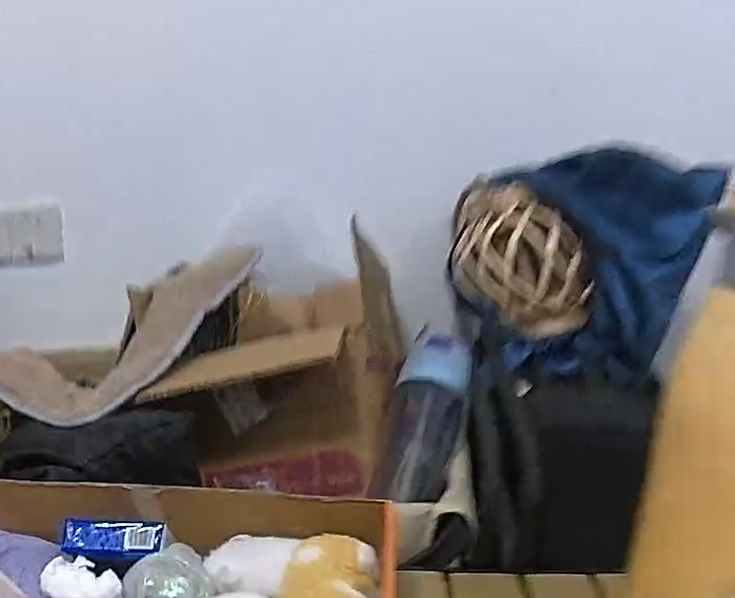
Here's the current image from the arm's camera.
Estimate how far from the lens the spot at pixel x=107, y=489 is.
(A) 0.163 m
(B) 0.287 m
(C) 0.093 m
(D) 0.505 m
D
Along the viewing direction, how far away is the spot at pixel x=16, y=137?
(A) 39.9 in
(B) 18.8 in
A
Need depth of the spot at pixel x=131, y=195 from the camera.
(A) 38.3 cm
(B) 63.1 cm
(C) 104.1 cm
C
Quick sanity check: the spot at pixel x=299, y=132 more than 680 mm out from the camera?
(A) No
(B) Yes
B
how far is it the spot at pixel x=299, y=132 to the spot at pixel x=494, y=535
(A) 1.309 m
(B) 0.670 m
B
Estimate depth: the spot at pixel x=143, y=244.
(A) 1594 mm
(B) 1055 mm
B
